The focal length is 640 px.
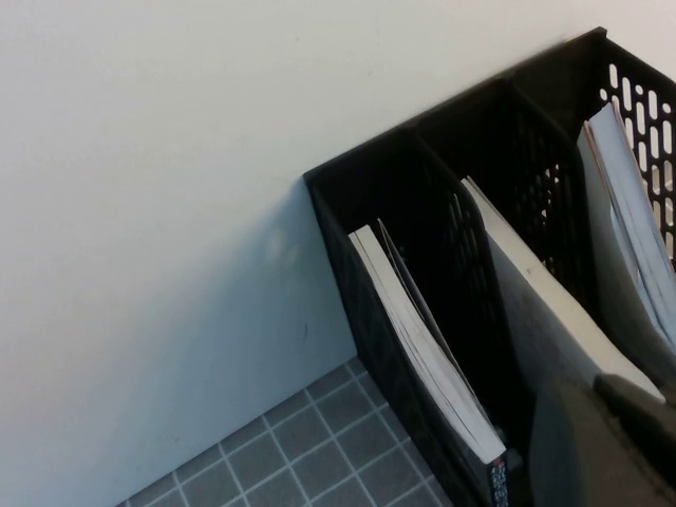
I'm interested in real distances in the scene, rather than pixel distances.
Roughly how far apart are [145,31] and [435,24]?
184 mm

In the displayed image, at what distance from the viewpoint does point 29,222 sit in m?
0.366

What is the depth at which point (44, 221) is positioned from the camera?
0.370 metres

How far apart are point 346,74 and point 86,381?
29.3cm

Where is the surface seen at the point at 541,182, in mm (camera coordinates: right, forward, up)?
(155, 480, 60)

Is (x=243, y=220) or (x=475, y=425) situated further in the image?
(x=243, y=220)

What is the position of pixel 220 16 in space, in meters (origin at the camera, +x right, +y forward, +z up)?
(-0.060, 0.338, 0.130)

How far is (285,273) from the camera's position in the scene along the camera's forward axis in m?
0.509

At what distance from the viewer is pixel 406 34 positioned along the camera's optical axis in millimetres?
403

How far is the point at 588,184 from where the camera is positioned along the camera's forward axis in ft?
1.392

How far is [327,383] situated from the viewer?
67.5cm

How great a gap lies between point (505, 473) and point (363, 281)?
0.473 ft

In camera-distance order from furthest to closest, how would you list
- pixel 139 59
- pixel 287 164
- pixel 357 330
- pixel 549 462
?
pixel 357 330, pixel 287 164, pixel 139 59, pixel 549 462

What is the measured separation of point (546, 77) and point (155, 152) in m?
0.288

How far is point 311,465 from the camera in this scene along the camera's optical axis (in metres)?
0.625

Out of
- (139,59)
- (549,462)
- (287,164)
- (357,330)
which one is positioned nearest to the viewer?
(549,462)

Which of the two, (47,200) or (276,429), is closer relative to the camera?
(47,200)

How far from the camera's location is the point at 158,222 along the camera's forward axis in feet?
1.348

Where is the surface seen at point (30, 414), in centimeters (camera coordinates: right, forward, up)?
(-22.3, 47.2, -11.2)

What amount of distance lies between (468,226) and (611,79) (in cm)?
17.3

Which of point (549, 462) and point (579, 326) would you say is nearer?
point (549, 462)

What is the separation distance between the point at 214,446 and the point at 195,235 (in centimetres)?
29.9

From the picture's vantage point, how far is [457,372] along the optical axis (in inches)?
14.00
